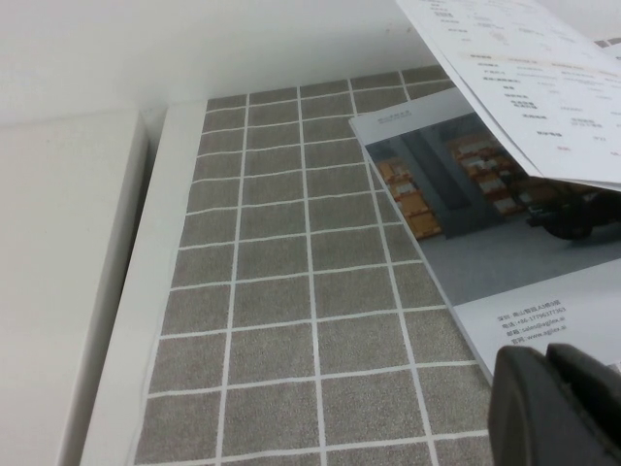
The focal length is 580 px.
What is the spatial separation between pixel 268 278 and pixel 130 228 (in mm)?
142

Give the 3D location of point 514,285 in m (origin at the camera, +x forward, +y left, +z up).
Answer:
(0.326, -0.115, -0.025)

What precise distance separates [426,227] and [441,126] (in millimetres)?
124

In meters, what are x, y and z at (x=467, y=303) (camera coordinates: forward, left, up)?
(0.321, -0.088, -0.034)

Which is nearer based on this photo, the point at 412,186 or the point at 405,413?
the point at 405,413

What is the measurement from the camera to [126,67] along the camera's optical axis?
54.1cm

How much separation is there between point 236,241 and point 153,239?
0.061 metres

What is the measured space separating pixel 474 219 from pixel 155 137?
13.28 inches

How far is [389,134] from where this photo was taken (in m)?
0.463

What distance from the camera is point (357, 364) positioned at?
302mm

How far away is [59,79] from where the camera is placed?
0.544m

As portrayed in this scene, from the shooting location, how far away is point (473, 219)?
37.3cm

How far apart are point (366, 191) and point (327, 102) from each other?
0.142 m

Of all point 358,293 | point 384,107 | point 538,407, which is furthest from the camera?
point 384,107

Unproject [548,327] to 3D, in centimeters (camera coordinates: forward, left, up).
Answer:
(30.0, -12.3, -4.4)

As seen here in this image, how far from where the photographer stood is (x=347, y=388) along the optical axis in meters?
0.291

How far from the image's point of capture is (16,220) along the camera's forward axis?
0.444 meters

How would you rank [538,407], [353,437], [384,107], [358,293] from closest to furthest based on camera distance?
[538,407], [353,437], [358,293], [384,107]

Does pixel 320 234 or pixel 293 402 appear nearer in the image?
pixel 293 402

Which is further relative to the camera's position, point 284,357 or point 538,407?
point 284,357

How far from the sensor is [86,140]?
0.529 m

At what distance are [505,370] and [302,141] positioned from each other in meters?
0.390

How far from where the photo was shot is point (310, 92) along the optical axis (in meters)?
0.544
